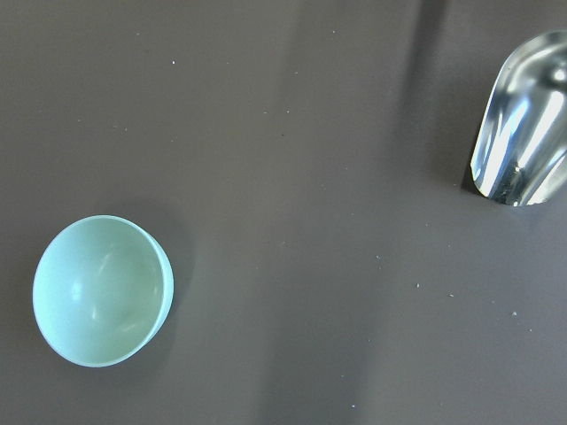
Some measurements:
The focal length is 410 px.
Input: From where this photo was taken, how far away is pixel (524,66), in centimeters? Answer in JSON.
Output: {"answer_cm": 35}
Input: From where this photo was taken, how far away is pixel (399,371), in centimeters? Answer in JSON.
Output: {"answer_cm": 36}
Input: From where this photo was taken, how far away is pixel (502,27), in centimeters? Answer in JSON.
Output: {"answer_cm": 39}
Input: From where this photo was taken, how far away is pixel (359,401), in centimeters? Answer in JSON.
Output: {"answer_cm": 36}
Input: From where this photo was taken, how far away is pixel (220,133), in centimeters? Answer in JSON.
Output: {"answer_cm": 43}
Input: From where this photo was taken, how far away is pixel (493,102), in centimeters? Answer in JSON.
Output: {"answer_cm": 36}
